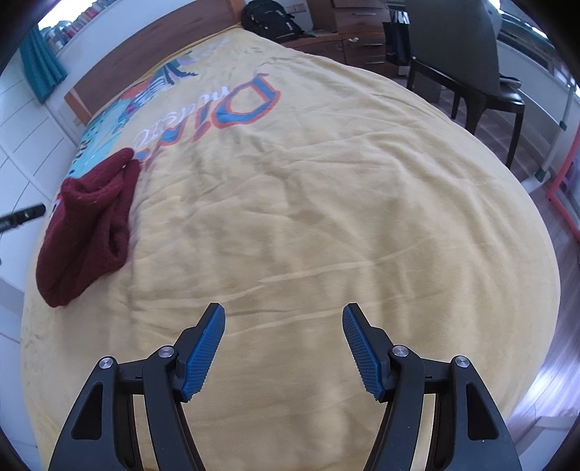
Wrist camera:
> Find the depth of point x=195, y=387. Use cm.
6.8 centimetres
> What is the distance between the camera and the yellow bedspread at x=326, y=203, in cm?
19.1 centimetres
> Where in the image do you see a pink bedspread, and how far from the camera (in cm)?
not in frame
